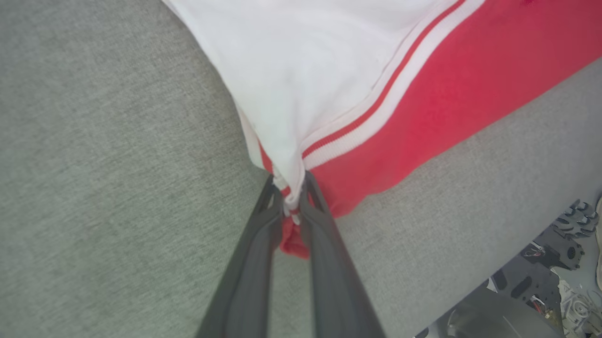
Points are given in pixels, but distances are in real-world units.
**Question:** The spot at pixel column 99, row 80 and the spot at pixel column 150, row 129: distance? Reply in plain English.
**Answer:** 3.4 centimetres or so.

**Question:** The spot at pixel column 61, row 162 and the spot at pixel column 114, row 42: distance? Reply in plain English.
**Answer:** 6.4 centimetres or so.

**Question:** The spot at pixel column 231, row 218 and the spot at pixel column 395, row 303: distance? Reply in plain English.
**Answer:** 11.8 centimetres or so.

